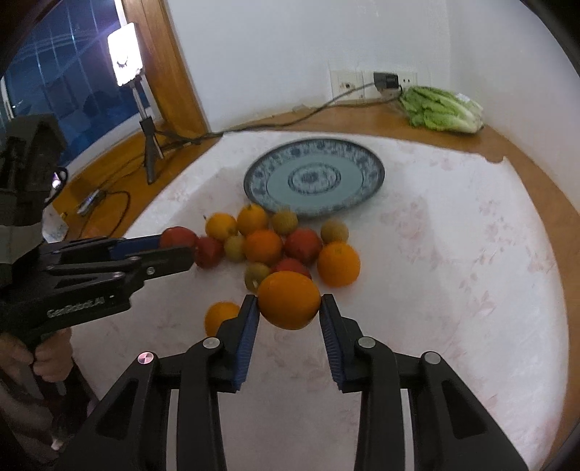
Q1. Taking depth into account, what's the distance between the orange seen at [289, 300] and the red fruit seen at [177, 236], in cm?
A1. ~10.1 cm

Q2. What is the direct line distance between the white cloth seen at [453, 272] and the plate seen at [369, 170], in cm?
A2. ~15.8 cm

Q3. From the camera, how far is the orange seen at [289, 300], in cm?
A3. ~10.6 cm

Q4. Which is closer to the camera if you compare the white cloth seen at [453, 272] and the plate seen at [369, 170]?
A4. The white cloth

